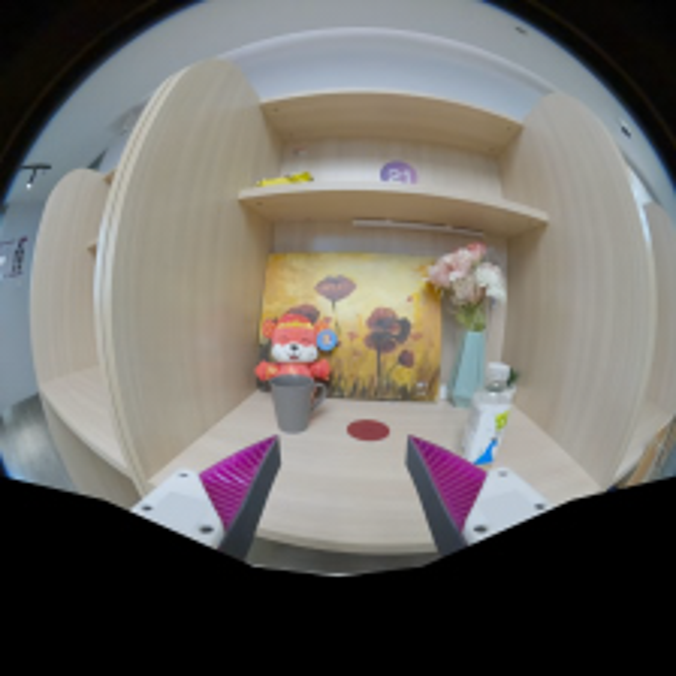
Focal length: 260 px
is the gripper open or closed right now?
the gripper is open, with a wide gap between its jaws.
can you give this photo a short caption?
gripper facing a wooden desk nook with a mug, plush toy and flowers
What's the length of the vector from the pale beige wooden alcove at (182, 242) to the small round dark-red coaster at (369, 433)? A rough figure will do. Reply in plain English.
Estimated: 20 inches.
What is the distance between the camera and the pale beige wooden alcove at (182, 242)? A rough figure will do. Reply in plain English.
It's about 14 inches away.
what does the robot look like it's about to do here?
it's probably going to pick up the grey mug and put it on the dark red circle.
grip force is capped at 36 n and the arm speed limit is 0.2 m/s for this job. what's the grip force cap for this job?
36 n
